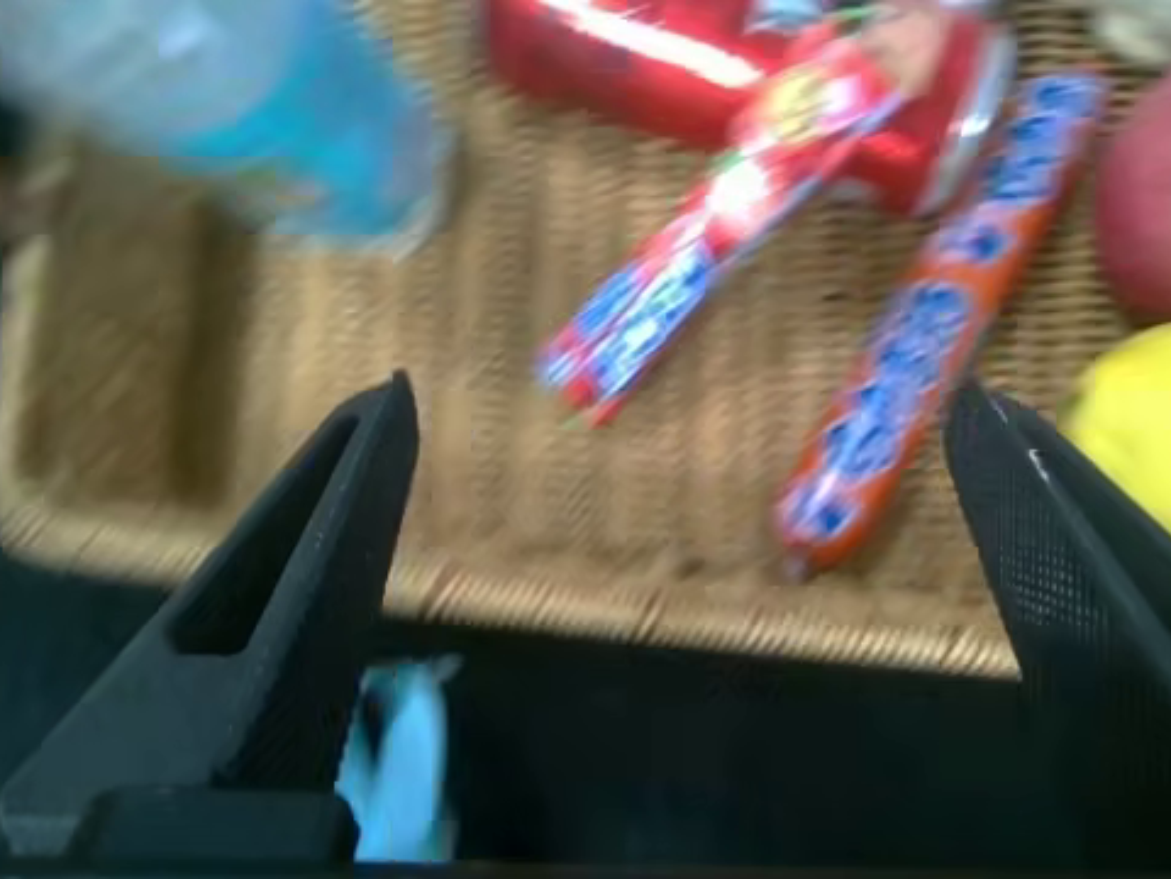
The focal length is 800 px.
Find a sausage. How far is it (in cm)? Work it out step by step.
Position in the image: (933, 355)
Endpoints: (794, 567), (1077, 74)
Size in pixels = √((1077 − 794)² + (567 − 74)²) = 568 px
Real size ≈ 16.6 cm
Distance from the camera = focal length × real size / size in pixels = 800 × 16.6 / 568 = 23.4 cm
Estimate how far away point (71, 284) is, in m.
0.233
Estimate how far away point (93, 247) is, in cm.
24.0
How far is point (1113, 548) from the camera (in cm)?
9.8
